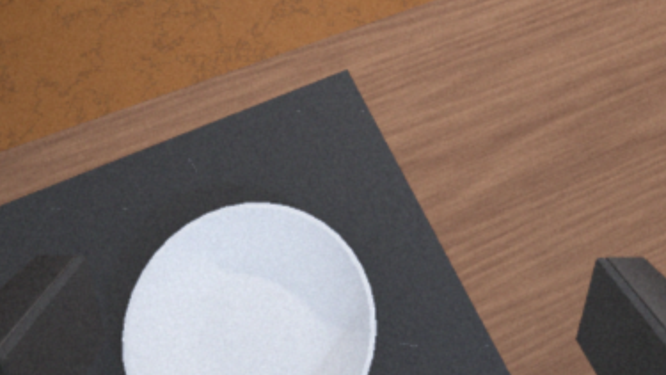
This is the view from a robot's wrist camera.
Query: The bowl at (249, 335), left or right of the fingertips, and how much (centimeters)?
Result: left 6.3 centimeters
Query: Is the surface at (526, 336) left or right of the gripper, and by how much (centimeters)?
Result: right 12.5 centimeters
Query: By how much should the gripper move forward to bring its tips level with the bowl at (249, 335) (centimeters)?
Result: 17.3 centimeters
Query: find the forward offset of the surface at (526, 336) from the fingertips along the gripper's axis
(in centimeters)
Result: 17.5 centimeters
